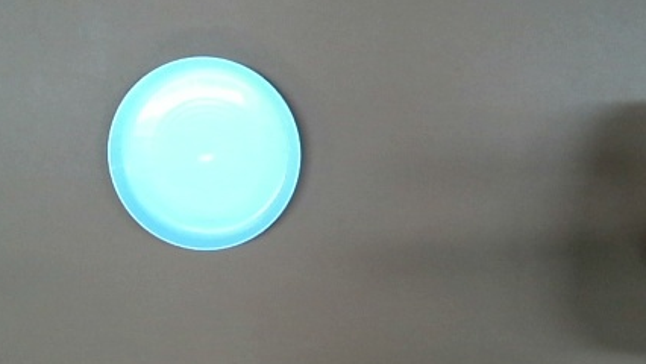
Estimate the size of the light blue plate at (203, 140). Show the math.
Physical span ≈ 18.8 cm
Edge pixels: (135, 84), (273, 222)
Apparent span = √((273 − 135)² + (222 − 84)²) = 195 px
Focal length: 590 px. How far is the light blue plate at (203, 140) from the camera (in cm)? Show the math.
Depth = focal length × physical span / apparent span = 590 × 18.8 / 195 = 56.9 cm
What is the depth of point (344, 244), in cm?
59.3
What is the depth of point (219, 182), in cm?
58.2
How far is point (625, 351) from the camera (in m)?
0.60
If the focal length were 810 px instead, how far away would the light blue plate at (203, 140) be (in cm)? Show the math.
Depth = focal length × physical span / apparent span = 810 × 18.8 / 195 = 78.1 cm
